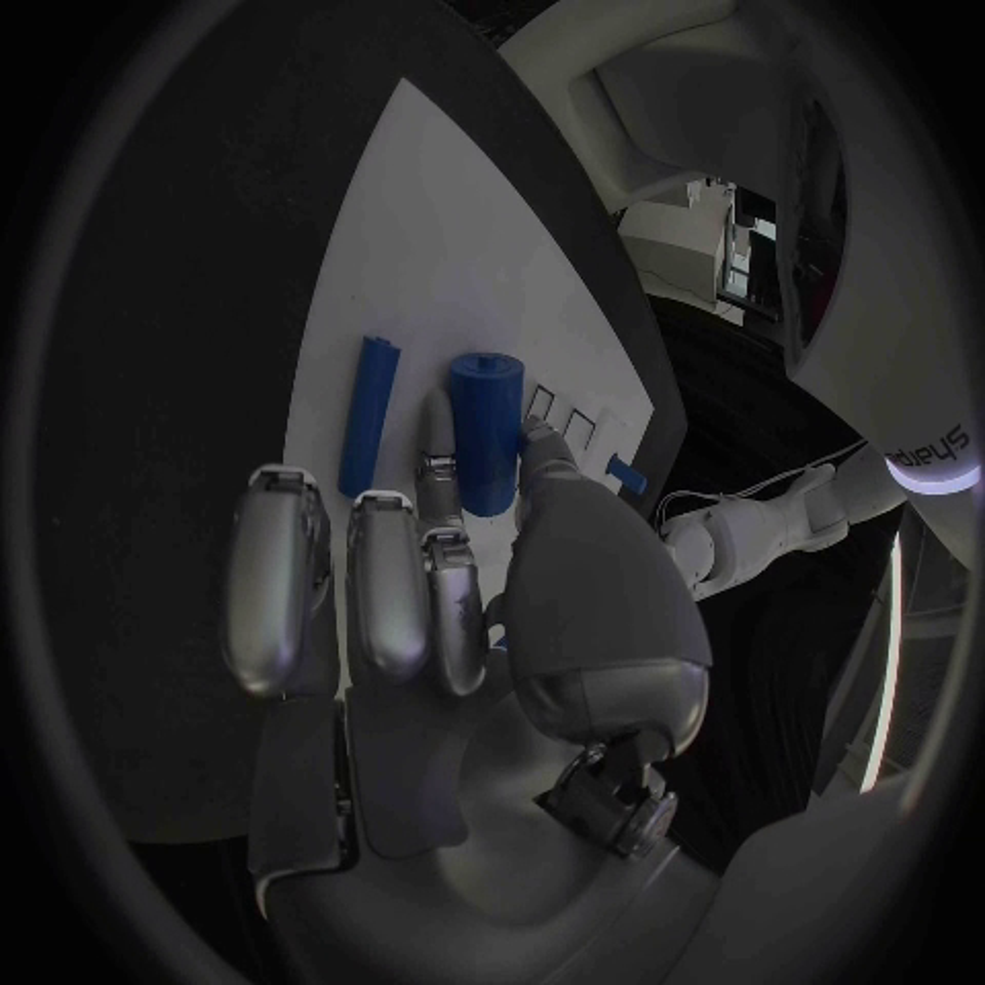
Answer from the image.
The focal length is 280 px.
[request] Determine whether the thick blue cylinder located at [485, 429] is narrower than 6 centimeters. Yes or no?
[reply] Yes.
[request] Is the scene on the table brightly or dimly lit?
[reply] Dimly lit
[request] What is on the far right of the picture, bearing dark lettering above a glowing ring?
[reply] A light-coloured robot arm
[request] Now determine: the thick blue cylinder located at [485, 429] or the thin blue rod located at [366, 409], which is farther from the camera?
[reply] The thick blue cylinder.
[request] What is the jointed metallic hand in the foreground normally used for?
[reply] Gripping and handling objects
